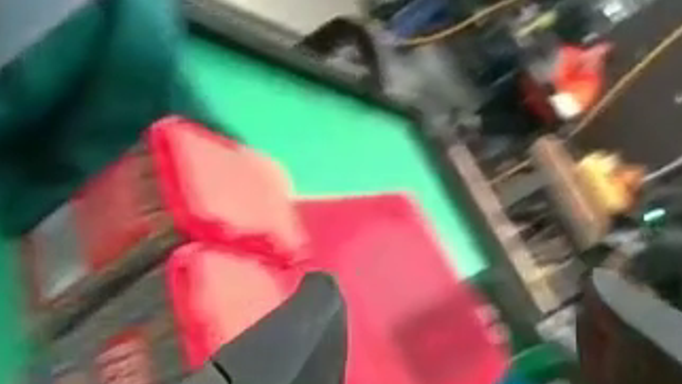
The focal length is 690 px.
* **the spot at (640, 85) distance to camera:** 3456 millimetres.
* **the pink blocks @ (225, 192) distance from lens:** 264 millimetres.
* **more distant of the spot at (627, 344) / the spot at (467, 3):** The spot at (467, 3).
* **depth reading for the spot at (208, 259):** 235 millimetres.
